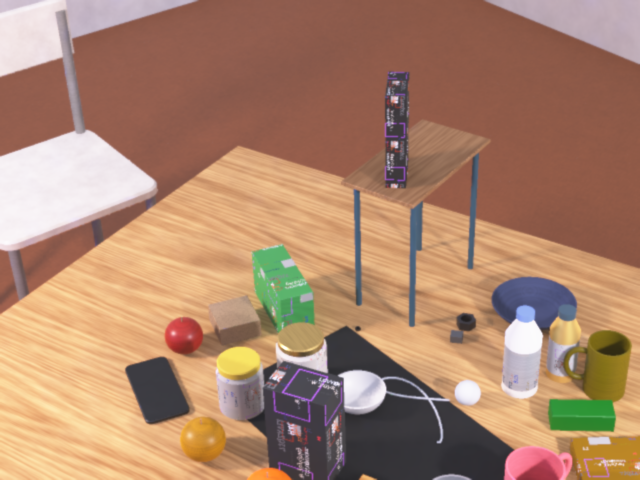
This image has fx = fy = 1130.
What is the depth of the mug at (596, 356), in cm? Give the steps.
Actual size ≈ 11.7 cm
Edge pixels: (590, 398), (601, 330)
Size in the image = √((601 - 590)² + (398 - 330)²) = 69 px
Distance = focal length · actual size / size in the image = 1130 · 11.7 / 69 = 191.6 cm
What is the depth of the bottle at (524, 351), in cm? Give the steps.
Actual size ≈ 5.9 cm
Edge pixels: (504, 350), (540, 353)
Size in the image = √((540 - 504)² + (353 - 350)²) = 36 px
Distance = focal length · actual size / size in the image = 1130 · 5.9 / 36 = 185.2 cm
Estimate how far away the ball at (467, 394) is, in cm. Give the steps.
Actual size ≈ 4.2 cm
Edge pixels: (467, 380), (467, 405)
Size in the image = 405 - 380 = 25 px
Distance = focal length · actual size / size in the image = 1130 · 4.2 / 25 = 189.8 cm
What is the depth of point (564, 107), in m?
4.176
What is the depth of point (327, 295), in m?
2.194
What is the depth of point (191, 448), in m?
1.796
